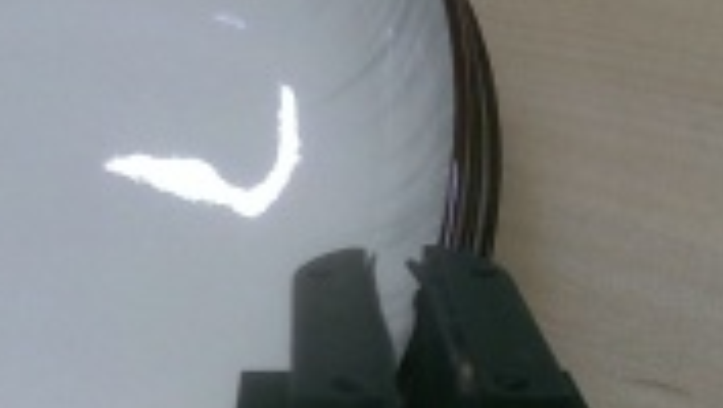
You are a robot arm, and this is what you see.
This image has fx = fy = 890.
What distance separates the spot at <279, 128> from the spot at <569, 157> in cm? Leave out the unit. 5.5
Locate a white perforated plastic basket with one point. white perforated plastic basket not visible
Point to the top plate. <2, 238>
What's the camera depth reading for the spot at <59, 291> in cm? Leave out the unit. 17.6
